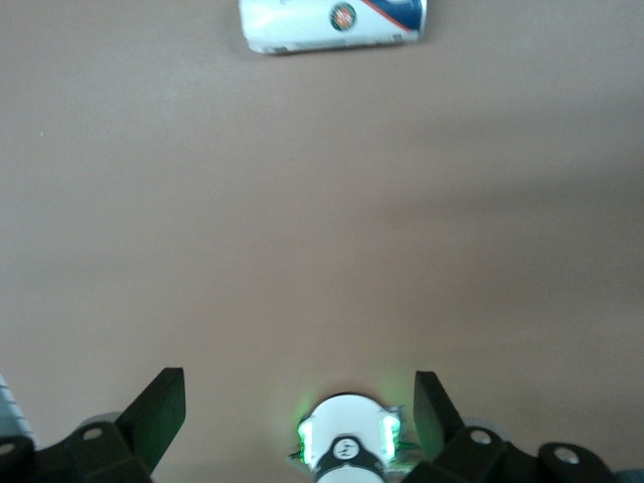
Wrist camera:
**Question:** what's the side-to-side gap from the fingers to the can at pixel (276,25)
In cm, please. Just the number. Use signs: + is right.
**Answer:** -4.6

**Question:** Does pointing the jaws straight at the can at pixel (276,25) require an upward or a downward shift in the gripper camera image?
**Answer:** up

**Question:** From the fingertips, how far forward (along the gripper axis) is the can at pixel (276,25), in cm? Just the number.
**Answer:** 30.7

